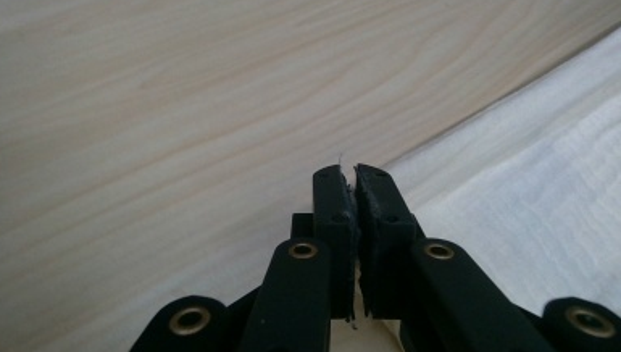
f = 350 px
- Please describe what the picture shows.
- A black two-fingered gripper is positioned above a pale surface with a wood-grain pattern, with a white cloth lying to the right.
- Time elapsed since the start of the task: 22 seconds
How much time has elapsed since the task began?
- 22 seconds
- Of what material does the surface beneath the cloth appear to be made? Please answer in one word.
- Wood
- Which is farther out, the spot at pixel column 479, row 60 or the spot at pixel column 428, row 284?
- the spot at pixel column 479, row 60
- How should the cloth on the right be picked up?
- It should be pinched gently at its edge and lifted slowly.
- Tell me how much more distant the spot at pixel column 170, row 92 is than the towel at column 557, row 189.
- 1.1in
